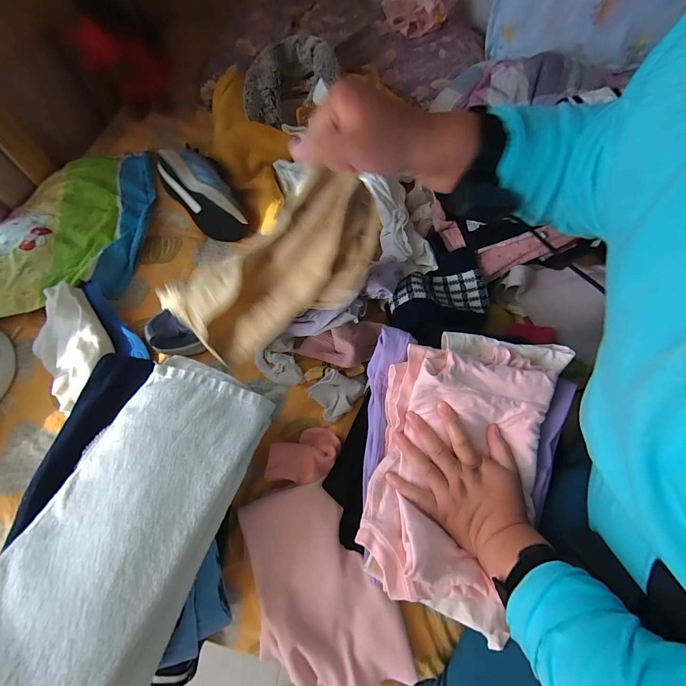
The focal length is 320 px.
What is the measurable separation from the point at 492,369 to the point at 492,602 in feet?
0.781

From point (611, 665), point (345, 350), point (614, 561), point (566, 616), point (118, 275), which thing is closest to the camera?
point (611, 665)

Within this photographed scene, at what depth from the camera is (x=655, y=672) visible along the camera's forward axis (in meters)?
0.187

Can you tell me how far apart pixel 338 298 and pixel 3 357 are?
530 millimetres

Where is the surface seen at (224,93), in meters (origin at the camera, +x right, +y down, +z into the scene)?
(-0.221, -0.467, 0.599)

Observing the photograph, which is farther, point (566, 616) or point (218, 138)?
point (218, 138)

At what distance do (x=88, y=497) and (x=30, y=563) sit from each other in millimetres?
68

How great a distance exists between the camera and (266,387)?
1.671 feet

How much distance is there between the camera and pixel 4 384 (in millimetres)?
488

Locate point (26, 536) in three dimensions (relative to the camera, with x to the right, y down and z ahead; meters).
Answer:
(-0.318, 0.195, 0.322)

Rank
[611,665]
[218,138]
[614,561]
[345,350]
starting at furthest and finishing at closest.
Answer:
[218,138] > [345,350] > [614,561] > [611,665]

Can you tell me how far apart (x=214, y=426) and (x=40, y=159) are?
70.7 cm

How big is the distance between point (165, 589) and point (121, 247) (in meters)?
0.534

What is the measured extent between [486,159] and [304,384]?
369 mm

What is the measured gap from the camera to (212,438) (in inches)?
14.19

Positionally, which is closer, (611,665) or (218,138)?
(611,665)

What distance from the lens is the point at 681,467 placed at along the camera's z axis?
0.603 ft

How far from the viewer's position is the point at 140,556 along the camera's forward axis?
0.982ft

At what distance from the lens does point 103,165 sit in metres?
0.644

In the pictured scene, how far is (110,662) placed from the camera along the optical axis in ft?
0.884

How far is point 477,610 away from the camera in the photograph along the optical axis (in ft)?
1.064

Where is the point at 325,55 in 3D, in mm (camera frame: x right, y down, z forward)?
(-33, -537, 597)

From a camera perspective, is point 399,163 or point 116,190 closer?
point 399,163
